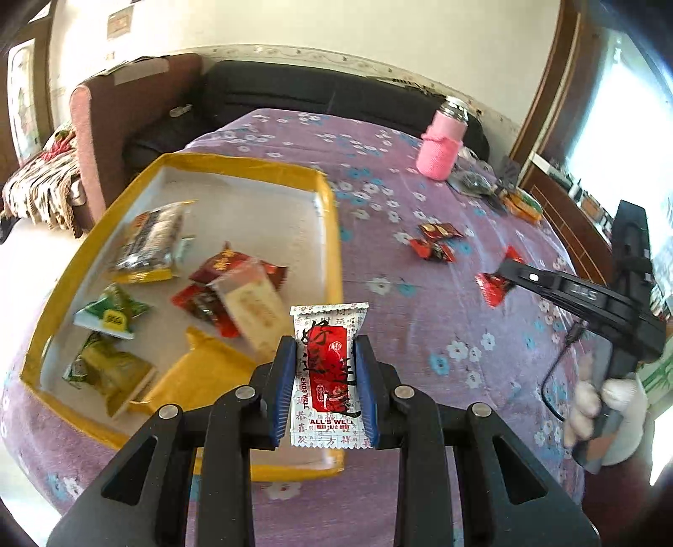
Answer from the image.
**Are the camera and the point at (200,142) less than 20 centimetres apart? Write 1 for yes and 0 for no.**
0

